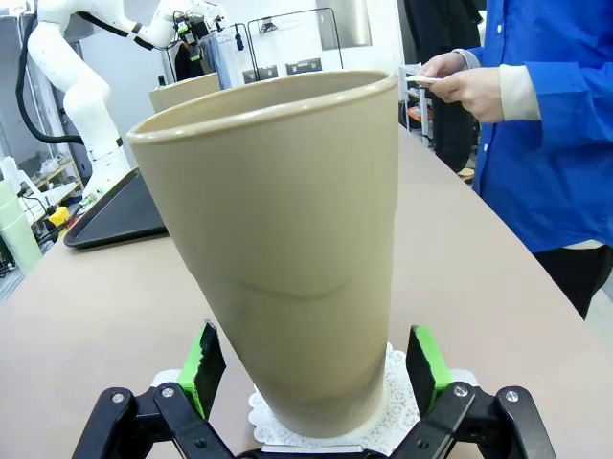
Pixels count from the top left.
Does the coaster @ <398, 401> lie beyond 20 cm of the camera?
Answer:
no
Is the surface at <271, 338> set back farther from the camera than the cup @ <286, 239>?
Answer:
yes
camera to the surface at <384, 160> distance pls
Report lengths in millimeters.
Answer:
roughly 83 mm
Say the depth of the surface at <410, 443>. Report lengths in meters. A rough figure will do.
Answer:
roughly 0.07 m
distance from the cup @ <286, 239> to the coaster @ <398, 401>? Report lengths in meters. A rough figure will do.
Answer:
roughly 0.13 m
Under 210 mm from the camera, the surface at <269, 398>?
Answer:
yes
